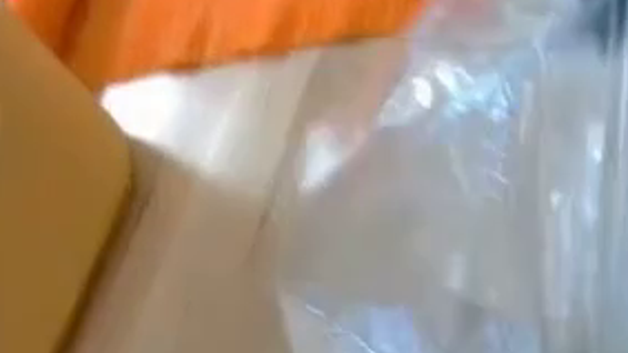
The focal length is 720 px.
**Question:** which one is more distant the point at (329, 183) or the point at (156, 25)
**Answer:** point at (156, 25)

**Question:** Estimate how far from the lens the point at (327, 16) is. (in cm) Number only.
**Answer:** 32.8

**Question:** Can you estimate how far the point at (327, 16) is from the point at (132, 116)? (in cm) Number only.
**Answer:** 10.8

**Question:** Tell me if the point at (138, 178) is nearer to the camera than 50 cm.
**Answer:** Yes

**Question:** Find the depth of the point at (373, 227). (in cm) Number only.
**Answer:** 25.6

